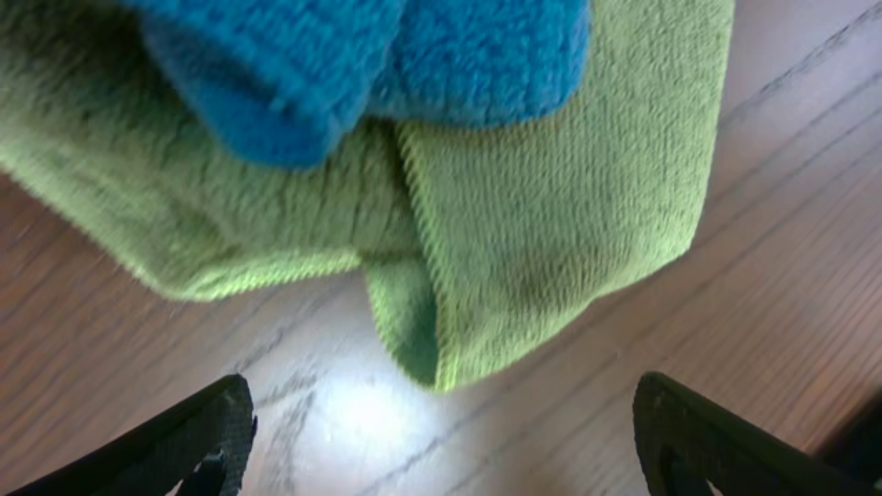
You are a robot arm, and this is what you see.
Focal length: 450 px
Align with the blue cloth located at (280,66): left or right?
Left.
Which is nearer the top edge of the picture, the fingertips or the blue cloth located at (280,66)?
The blue cloth located at (280,66).
